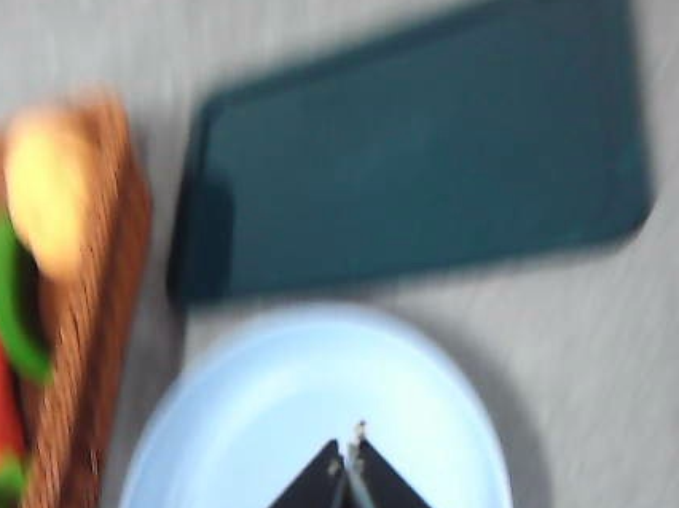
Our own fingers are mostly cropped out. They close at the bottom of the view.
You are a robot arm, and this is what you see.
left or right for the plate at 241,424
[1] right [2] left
2
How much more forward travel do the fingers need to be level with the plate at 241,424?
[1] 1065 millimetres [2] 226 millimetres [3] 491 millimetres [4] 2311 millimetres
2
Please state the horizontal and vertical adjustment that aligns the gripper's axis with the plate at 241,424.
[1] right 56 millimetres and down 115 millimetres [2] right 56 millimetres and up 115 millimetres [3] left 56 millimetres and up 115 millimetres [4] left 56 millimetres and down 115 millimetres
4
